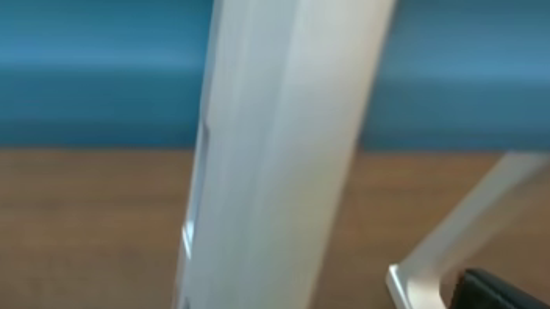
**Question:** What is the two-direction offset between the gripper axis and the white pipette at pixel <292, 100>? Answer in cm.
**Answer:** right 1.5, up 3.0

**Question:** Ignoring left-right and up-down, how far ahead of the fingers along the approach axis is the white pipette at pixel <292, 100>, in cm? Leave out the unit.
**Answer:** 1.5

